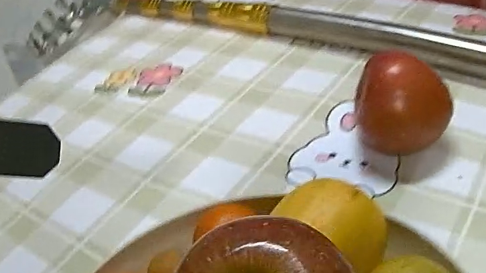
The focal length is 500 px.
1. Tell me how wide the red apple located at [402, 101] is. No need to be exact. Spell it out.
six centimetres
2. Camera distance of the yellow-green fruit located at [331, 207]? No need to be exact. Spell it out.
twenty-one centimetres
